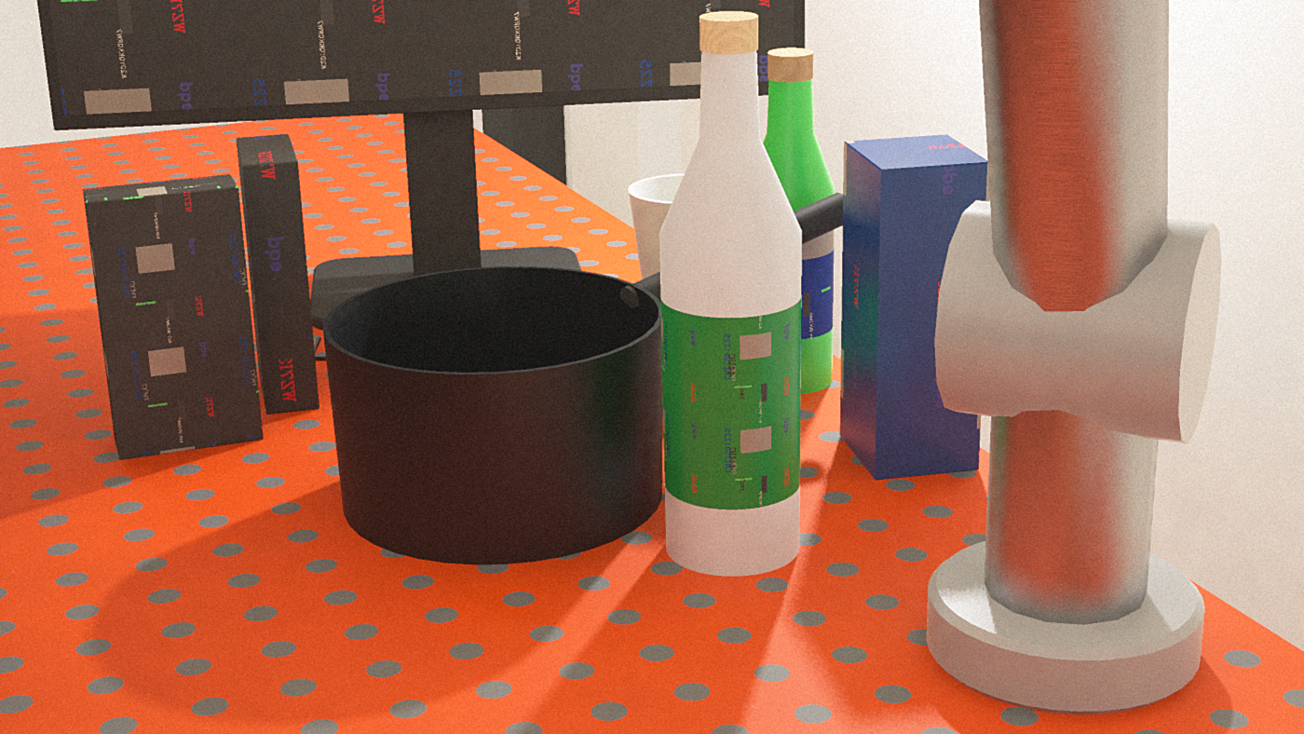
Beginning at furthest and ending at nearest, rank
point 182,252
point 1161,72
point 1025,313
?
point 182,252
point 1025,313
point 1161,72

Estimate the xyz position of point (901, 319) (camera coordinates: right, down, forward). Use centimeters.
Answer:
(14.8, -2.9, 112.9)

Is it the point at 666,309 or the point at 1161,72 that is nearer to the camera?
the point at 1161,72

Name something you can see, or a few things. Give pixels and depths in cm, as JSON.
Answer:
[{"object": "box", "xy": [174, 314], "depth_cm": 120.0}, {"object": "bottle", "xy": [731, 331], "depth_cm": 99.4}]

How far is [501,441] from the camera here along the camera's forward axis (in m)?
1.036

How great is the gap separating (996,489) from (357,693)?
0.327 meters

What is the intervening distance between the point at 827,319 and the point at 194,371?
42.4 cm

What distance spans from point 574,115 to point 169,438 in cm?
299.4

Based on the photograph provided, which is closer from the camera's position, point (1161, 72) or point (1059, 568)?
point (1161, 72)

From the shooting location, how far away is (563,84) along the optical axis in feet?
4.892

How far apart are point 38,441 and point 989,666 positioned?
673 mm

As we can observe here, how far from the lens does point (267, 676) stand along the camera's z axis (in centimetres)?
94.8

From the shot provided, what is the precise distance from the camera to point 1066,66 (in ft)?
2.537

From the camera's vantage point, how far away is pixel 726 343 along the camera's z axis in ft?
3.269

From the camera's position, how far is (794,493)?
1.049 meters

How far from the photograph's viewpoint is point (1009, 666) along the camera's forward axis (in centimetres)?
89.6

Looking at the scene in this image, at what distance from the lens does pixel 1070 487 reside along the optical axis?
0.885m

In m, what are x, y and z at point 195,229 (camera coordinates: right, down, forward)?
(-0.286, -0.086, 1.187)
